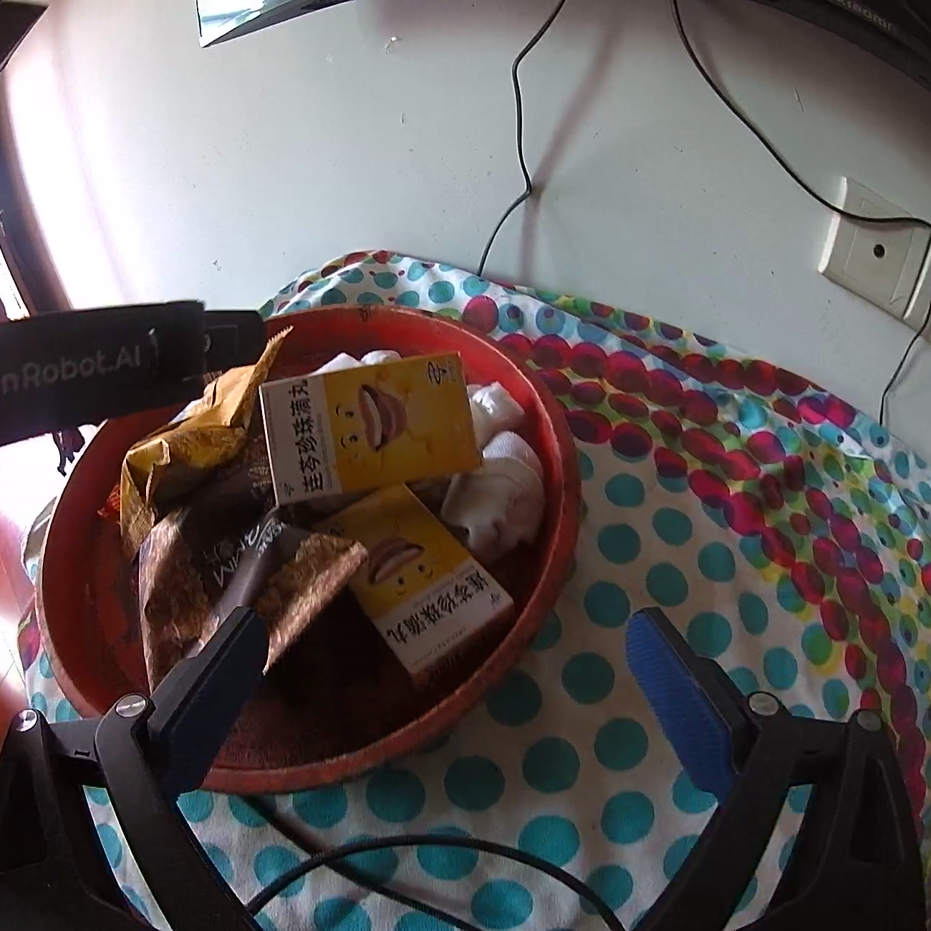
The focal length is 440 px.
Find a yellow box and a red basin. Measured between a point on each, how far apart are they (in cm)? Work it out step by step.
Yellow box: pixel (367, 428), depth ≈ 17.5 cm
Red basin: pixel (564, 459), depth ≈ 20.8 cm
Difference in the image plane ≈ 8.9 cm
Depth difference = 20.8 − 17.5 = 3.3 cm
Total distance = √(difference in the image plane² + depth difference²) = √(8.9² + 3.3²) = 9.5 cm
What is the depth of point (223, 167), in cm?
41.3
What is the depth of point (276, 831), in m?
0.14
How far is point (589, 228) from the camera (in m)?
0.30
